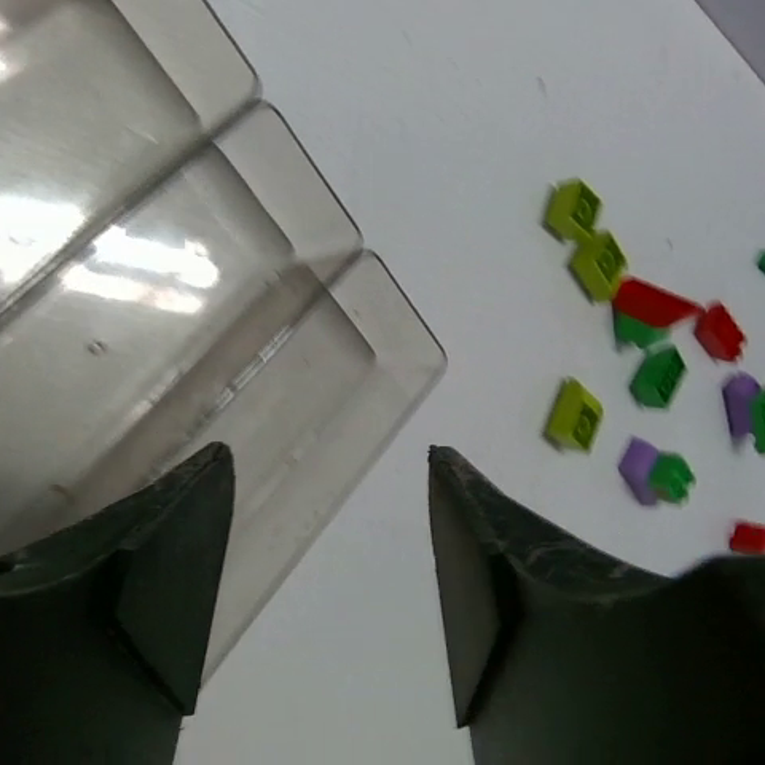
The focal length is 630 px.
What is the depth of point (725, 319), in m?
0.59
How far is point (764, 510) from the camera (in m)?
0.72
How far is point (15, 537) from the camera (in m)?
0.27
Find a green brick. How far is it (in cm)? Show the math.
Position in the image: (659, 375)
Edges: (644, 406), (673, 347)
Apparent size = √((673 - 644)² + (406 - 347)²) = 66 px
True size ≈ 5.5 cm
Depth = focal length · true size / apparent size = 630 · 5.5 / 66 = 52.5 cm
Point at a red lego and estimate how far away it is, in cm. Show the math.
Position in the image: (655, 306)
Edges: (648, 325), (663, 290)
Apparent size = √((663 - 648)² + (325 - 290)²) = 38 px
True size ≈ 3.1 cm
Depth = focal length · true size / apparent size = 630 · 3.1 / 38 = 51.4 cm
